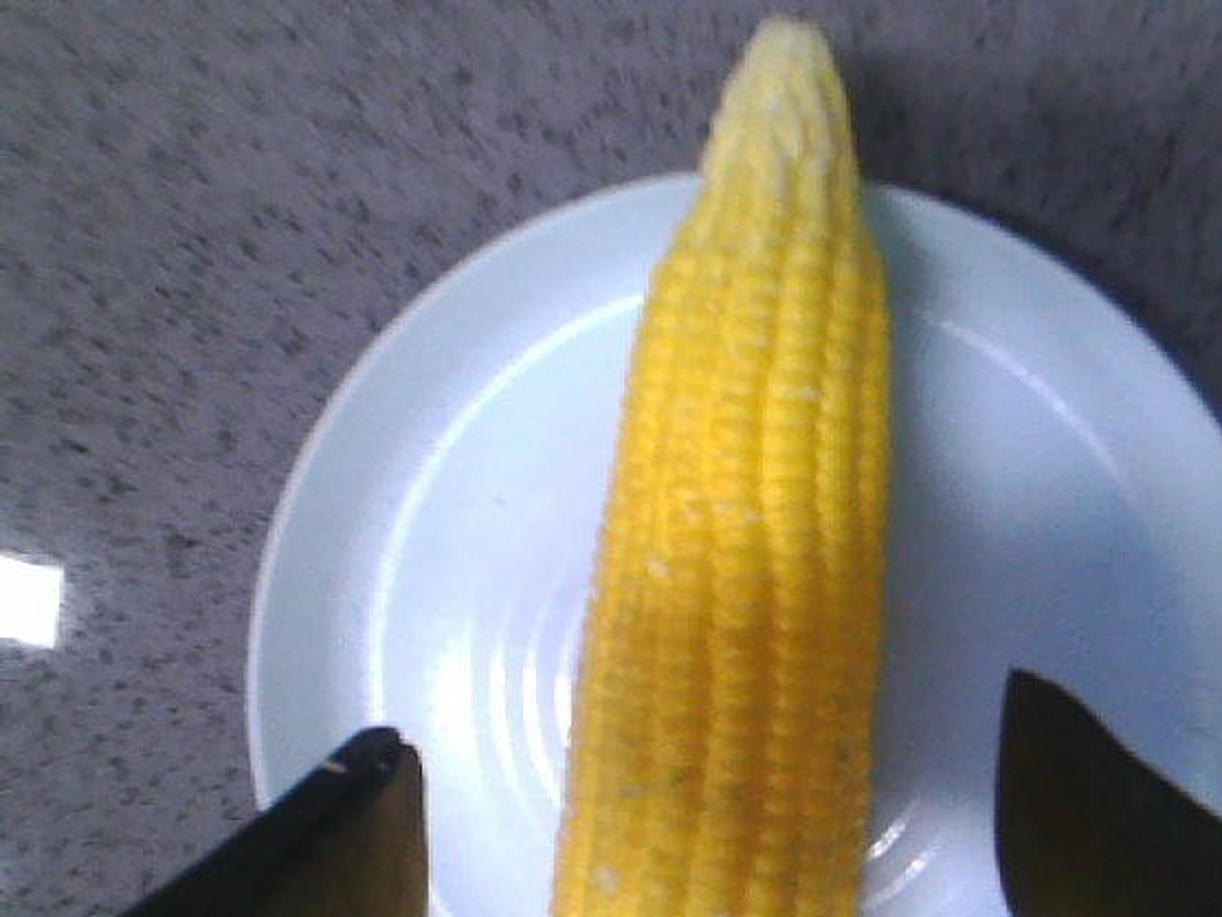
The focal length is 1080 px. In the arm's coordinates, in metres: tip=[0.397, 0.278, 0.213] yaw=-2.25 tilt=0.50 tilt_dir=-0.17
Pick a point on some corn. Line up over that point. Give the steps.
Corn: at (711, 845)
Spot straight below the gripper: (798, 739)
Gap right in the picture ≈ -0.013 m
Gap up in the picture ≈ -0.016 m
Picture right, in the arm's axes = (cos(yaw), sin(yaw)) = (cos(-2.25), sin(-2.25)) = (-0.628, -0.778)
Picture up, in the arm's axes = (-sin(yaw), cos(yaw)) = (0.778, -0.628)
Move = gap right × picture right + gap up × picture up = -0.013 × (-0.628, -0.778) + (-0.016) × (0.778, -0.628) = (-0.004, 0.020) m
New position = tip + move = (0.397, 0.278) + (-0.004, 0.020) = (0.393, 0.298) m
Distance to move = √((-0.004)² + 0.020²) = 0.02040 m
Already lined up (within 0.02 m)? 0.02040 ≥ 0.02, so no
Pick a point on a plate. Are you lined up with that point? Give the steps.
Plate: at (1082, 539)
Spot straight below the gripper: (798, 739)
Gap right in the picture ≈ 0.044 m
Gap up in the picture ≈ 0.029 m
Picture right, in the arm's axes = (cos(yaw), sin(yaw)) = (cos(-2.25), sin(-2.25)) = (-0.628, -0.778)
Picture up, in the arm's axes = (-sin(yaw), cos(yaw)) = (0.778, -0.628)
Move = gap right × picture right + gap up × picture up = 0.044 × (-0.628, -0.778) + 0.029 × (0.778, -0.628) = (-0.005, -0.052) m
New position = tip + move = (0.397, 0.278) + (-0.005, -0.052) = (0.392, 0.226) m
Distance to move = √((-0.005)² + (-0.052)²) = 0.052 m
Lined up (within 0.02 m)? 0.052 ≥ 0.02, so no
